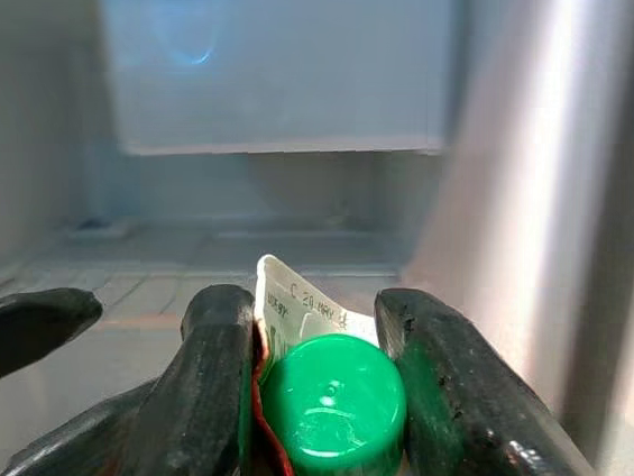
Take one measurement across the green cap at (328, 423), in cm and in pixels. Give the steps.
Actual size ~ 2.3 cm
Endpoints: (284, 445), (403, 387)
Size in the image = sqrt((403 - 284)**2 + (445 - 387)**2) = 132 px
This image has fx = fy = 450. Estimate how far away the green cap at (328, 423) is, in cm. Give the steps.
Distance = focal length * actual size / size in the image = 450 * 2.3 / 132 = 7.8 cm
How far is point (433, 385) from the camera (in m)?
0.070
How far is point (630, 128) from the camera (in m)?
0.121
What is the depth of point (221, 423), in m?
0.058
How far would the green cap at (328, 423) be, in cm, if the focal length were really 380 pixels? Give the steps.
Distance = focal length * actual size / size in the image = 380 * 2.3 / 132 = 6.6 cm
